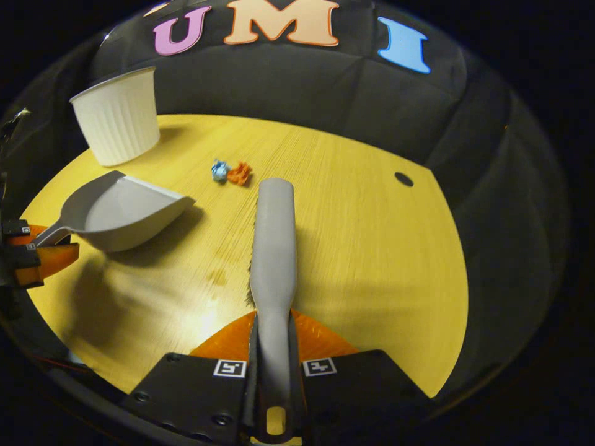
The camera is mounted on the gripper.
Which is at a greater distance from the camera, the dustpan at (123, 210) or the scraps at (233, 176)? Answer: The scraps
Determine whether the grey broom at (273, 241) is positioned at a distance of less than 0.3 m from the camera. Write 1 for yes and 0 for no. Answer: 1
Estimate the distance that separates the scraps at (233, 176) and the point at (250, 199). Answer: 0.066 m
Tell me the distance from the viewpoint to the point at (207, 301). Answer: 0.201 m
